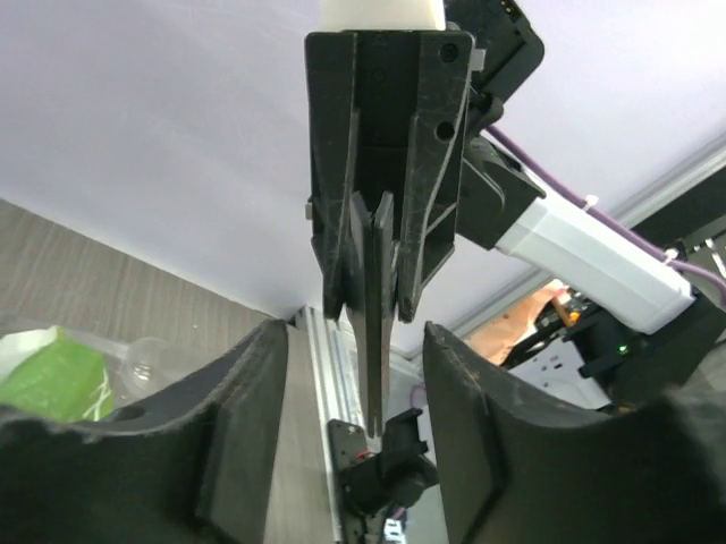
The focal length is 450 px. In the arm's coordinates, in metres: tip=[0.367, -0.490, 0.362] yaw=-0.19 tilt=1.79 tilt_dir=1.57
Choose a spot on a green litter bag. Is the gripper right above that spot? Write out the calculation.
Green litter bag: at (59, 384)
Going straight down, the gripper lands at: (354, 328)
Error right in the image ≈ -0.065 m
Error up in the image ≈ 0.027 m (as if seen from straight overhead; perspective puts the point's pixel below the landing spot)
Image right, in the arm's axes = (cos(yaw), sin(yaw)) = (cos(-0.19), sin(-0.19)) = (0.982, -0.189)
Image up, in the arm's axes = (-sin(yaw), cos(yaw)) = (0.189, 0.982)
Move = error right * image right + error up * image up = -0.065 * (0.982, -0.189) + 0.027 * (0.189, 0.982) = (-0.059, 0.039) m
Target = tip + move = (0.367, -0.490) + (-0.059, 0.039) = (0.308, -0.451) m
Length of the move = sqrt((-0.059)^2 + 0.039^2) = 0.071 m
Lined up (within 0.02 m)? 0.071 >= 0.02, so no
